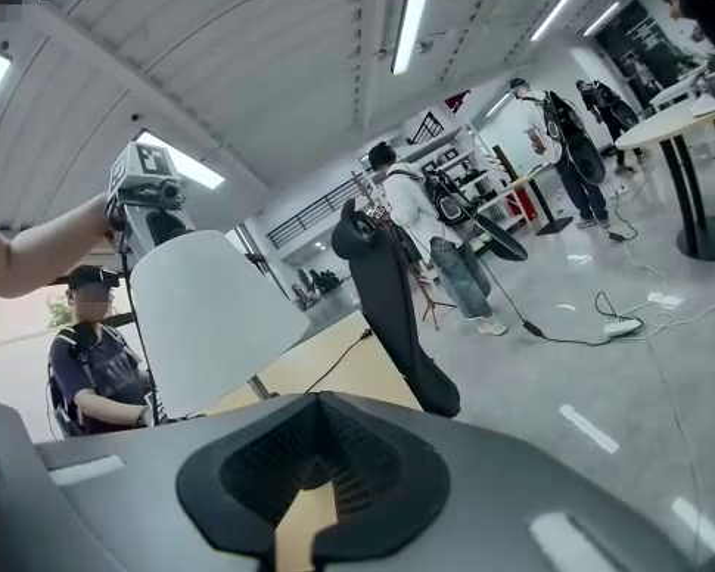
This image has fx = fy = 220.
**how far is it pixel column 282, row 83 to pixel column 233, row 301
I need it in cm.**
Roughly 265cm.

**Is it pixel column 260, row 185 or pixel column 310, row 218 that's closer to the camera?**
Pixel column 260, row 185.

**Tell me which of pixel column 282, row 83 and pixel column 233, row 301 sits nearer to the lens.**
Pixel column 233, row 301.

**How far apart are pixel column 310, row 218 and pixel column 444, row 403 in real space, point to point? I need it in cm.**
Roughly 395cm.

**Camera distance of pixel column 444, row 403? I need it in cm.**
Roughly 62cm.

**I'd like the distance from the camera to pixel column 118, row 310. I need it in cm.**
Roughly 188cm.

